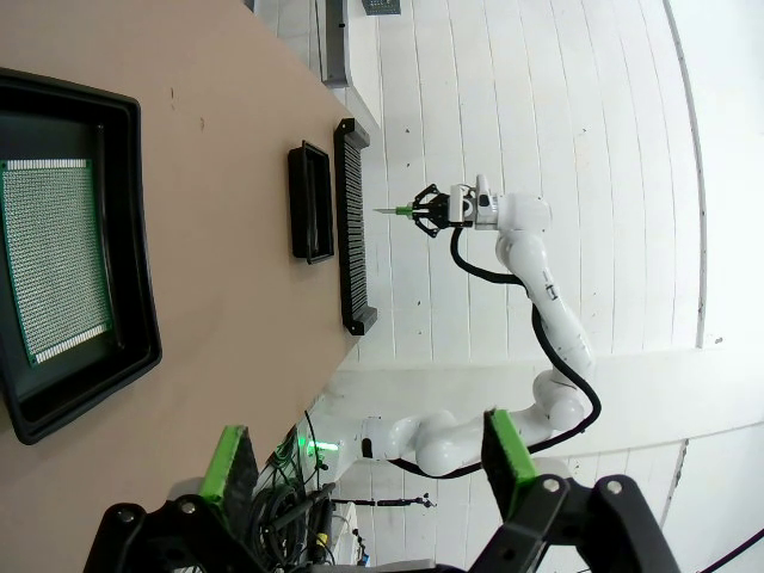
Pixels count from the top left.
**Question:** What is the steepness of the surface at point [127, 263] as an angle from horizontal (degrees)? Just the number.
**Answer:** 83

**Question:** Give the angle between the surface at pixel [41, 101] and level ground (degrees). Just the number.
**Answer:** 84

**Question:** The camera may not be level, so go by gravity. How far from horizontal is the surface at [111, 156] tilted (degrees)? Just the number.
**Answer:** 84

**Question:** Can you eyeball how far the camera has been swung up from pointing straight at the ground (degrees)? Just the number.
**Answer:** 81

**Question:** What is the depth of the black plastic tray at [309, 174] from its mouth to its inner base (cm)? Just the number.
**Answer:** 1.9

